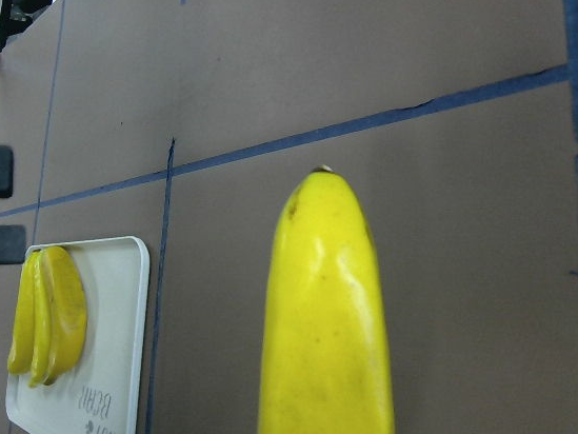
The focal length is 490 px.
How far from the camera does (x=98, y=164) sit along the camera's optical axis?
67.5 centimetres

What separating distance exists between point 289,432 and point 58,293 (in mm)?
593

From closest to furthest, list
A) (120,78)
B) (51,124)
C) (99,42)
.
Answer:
(120,78), (99,42), (51,124)

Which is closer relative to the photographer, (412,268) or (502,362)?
(502,362)

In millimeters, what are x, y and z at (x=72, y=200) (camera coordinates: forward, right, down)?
(722, -325, -24)

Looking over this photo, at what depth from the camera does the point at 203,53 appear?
528 millimetres

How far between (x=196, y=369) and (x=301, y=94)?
271 millimetres

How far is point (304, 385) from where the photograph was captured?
12.3 cm

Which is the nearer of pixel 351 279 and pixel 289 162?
pixel 351 279

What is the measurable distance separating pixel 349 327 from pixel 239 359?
1.028 ft

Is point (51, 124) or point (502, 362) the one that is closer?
point (502, 362)

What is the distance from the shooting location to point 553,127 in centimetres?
27.3

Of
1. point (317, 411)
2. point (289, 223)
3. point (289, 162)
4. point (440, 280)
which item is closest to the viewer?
point (317, 411)

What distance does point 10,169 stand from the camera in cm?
29.1

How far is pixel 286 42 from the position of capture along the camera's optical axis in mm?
436

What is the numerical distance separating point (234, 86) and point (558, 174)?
31.1cm

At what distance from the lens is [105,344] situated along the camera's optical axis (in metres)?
0.585

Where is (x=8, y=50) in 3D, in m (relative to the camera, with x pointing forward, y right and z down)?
(1.102, -0.646, -0.385)

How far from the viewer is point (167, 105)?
1.855ft

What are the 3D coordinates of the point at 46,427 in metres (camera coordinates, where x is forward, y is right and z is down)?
(0.663, -0.334, 0.290)

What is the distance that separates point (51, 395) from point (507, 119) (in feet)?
2.206

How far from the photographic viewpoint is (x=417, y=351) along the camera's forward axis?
12.20 inches

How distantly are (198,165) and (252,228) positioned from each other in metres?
0.114
